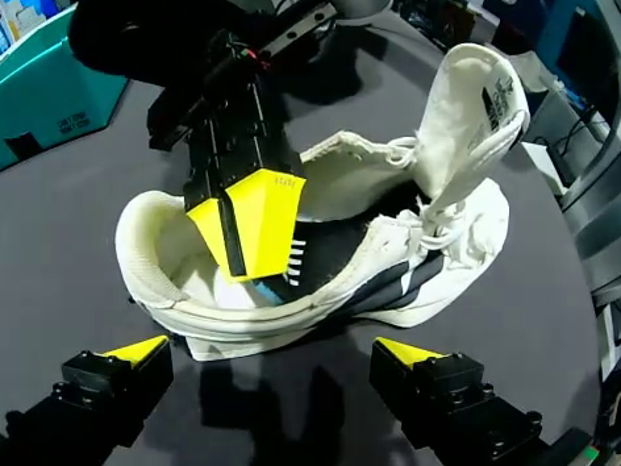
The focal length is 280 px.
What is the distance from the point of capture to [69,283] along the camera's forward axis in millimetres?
178

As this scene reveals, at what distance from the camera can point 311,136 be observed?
279 millimetres

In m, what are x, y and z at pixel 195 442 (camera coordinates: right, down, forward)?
(-0.076, 0.146, 0.140)

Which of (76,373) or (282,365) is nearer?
(76,373)

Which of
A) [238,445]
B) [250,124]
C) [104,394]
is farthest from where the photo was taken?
[238,445]

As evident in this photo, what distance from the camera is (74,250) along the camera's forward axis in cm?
19.3

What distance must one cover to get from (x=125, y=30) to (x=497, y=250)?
270 millimetres

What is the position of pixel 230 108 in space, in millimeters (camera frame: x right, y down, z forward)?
(-33, -55, 109)

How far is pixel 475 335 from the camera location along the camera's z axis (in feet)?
0.641

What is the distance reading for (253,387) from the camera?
16.6 centimetres

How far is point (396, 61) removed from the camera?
396 mm

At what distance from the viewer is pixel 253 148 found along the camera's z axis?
0.312ft

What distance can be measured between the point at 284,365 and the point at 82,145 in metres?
0.354

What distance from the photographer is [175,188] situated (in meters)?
0.234

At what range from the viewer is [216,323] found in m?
0.108

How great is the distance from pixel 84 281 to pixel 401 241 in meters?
0.248

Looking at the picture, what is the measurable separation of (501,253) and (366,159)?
202mm

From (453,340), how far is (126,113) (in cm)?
44.2

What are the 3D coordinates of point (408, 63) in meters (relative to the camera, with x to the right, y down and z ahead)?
(0.176, -0.291, 0.397)

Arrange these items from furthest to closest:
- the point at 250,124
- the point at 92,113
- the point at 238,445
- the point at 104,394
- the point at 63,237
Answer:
the point at 92,113 → the point at 63,237 → the point at 238,445 → the point at 250,124 → the point at 104,394

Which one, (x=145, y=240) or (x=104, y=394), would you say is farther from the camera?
(x=145, y=240)

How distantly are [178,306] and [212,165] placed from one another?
0.202 ft

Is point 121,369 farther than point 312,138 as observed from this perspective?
No
